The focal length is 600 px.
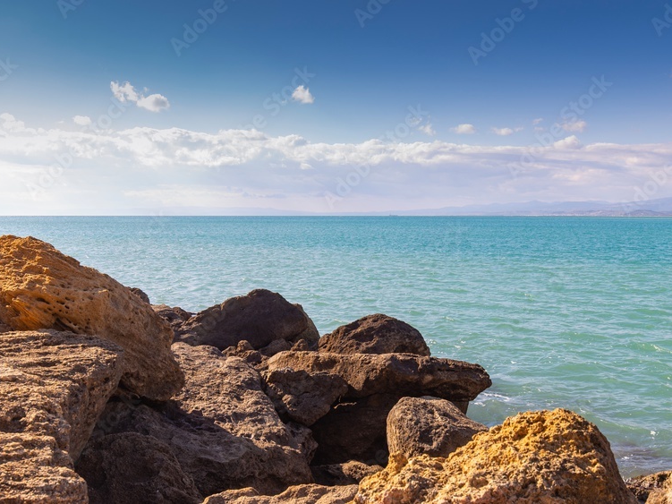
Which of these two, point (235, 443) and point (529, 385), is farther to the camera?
point (529, 385)

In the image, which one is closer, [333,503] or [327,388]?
[333,503]

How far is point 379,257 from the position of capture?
126ft

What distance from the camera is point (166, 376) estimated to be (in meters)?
5.79

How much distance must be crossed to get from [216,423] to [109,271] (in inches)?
1069

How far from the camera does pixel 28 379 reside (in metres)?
3.95

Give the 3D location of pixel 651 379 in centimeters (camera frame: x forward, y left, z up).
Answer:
(1104, -572, -230)

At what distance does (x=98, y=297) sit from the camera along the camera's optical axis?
5396 millimetres

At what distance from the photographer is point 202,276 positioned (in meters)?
27.8

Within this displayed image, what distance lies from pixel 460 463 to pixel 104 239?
67344 millimetres

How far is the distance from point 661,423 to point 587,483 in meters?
7.05

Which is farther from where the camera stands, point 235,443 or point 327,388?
point 327,388

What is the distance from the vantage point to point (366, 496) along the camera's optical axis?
10.4 ft

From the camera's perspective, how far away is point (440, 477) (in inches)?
123

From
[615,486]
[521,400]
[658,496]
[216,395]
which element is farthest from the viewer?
[521,400]

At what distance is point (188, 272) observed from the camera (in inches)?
1159

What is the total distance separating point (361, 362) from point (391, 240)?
55938 millimetres

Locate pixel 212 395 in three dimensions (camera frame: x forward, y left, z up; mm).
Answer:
(6361, 1327, -1537)

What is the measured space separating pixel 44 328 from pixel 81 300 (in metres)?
0.41

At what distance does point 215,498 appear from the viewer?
3.76m

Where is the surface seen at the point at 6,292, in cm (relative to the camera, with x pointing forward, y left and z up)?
(535, 301, -37)

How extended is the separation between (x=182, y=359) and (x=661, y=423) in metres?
7.01

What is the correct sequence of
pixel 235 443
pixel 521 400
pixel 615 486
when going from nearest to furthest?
pixel 615 486 < pixel 235 443 < pixel 521 400
